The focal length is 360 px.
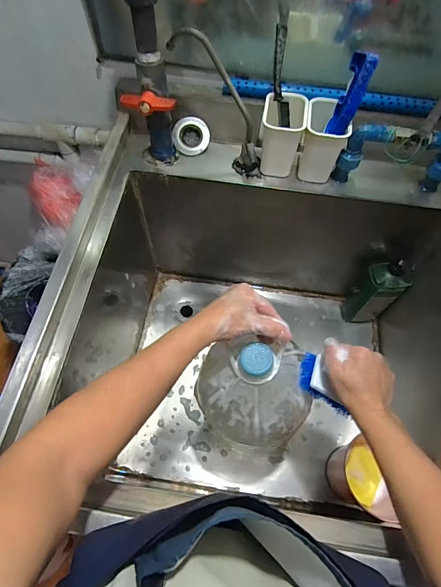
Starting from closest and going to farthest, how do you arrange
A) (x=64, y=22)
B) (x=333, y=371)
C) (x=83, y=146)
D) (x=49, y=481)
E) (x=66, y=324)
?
(x=49, y=481)
(x=333, y=371)
(x=66, y=324)
(x=64, y=22)
(x=83, y=146)

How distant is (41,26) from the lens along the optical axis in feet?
2.13

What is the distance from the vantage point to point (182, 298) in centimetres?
97.3

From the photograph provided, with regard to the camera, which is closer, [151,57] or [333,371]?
[333,371]

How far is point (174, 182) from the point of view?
3.430 feet

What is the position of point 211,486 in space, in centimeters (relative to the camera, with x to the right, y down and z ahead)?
(-2.0, 41.6, 77.6)

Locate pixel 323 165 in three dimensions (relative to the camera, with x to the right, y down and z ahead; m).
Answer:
(0.182, -0.226, 0.638)

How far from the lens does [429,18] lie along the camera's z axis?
54.5 cm

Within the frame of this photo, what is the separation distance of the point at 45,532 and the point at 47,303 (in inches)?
12.99

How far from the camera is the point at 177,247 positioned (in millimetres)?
990

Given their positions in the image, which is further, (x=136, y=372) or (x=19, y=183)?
(x=19, y=183)

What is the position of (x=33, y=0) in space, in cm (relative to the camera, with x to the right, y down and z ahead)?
(-31.9, -50.0, 61.4)

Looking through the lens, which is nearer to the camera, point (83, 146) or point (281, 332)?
point (281, 332)

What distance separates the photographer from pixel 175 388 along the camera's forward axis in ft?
2.84

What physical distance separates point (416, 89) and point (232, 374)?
595mm

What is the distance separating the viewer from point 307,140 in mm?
601

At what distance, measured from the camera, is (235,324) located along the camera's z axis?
17.33 inches

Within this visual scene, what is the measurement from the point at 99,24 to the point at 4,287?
0.64m

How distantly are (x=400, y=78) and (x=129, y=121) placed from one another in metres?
0.50

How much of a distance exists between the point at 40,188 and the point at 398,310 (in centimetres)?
90.6

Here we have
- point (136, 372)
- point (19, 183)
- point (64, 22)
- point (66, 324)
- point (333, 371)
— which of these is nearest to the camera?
point (136, 372)

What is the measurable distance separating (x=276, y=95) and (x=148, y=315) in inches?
23.35

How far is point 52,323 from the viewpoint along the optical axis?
52.8 centimetres
